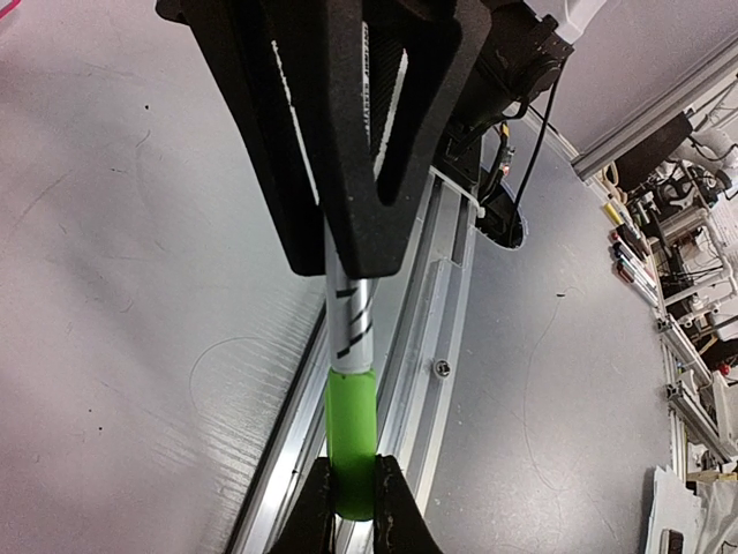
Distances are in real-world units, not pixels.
The straight-line distance between pixel (269, 36) and pixel (359, 217) is 0.043 m.
The estimated depth of pixel (359, 217) from the camera is 0.072 m.
Pixel (624, 496) sits 0.284 m from the camera.
In this image, the depth of pixel (296, 184) is roughly 0.080 m.
From where the picture was taken, pixel (47, 383) is about 0.132 m away.
